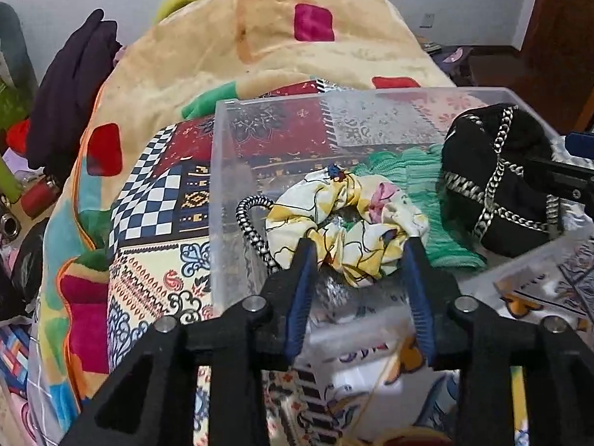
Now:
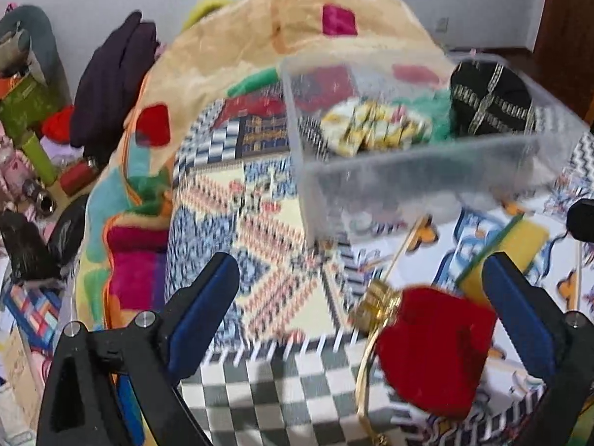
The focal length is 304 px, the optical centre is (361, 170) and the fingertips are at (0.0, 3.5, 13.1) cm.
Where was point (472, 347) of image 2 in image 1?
out of view
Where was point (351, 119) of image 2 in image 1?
[311, 212]
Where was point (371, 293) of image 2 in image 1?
out of view
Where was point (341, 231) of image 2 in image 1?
[302, 361]
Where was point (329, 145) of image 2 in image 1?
[279, 259]
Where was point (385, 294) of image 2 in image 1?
out of view
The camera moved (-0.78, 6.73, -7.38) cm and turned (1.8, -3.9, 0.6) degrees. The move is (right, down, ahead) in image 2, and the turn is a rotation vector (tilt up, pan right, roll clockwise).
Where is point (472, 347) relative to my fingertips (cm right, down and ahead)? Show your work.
Match in image 1: out of view, so can't triangulate
Depth: about 13.5 cm
Right of the camera: about 5.9 cm
Down from the camera: about 9.5 cm
Offset = (right, down, depth) - fingertips = (5.9, 9.5, 13.5) - (0.0, 3.5, 13.1) = (5.9, 6.0, 0.4) cm
Between the fingers? no
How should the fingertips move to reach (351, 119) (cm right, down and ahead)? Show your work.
Match in image 1: (311, 212)
Lens distortion: small
With the camera's turn undone = (311, 212) rotated by (-1.8, 3.9, -0.6) degrees = (332, 222)
Shift in y = 222 - 119 = 103 px
Pixels from centre = 222 - 170 = 52 px
Depth = (focal length * move down - pixels from centre * move ahead) / shift = (304 * 6.73 - 52 * (-7.38)) / 103 = (2045.92 - (-383.76)) / 103 = 2429.68 / 103 = 23.6 cm
Right of the camera = (x - centre x) * depth / focal length = (351 - 361) * 23.6 / 304 = -0.8 cm
Down from the camera = (y - centre y) * depth / focal length = (119 - 170) * 23.6 / 304 = -4.0 cm
Offset = (right, down, depth) - fingertips = (-0.8, -4.0, 23.6) - (0.0, 3.5, 13.1) = (-0.8, -7.5, 10.5) cm
Between the fingers? no
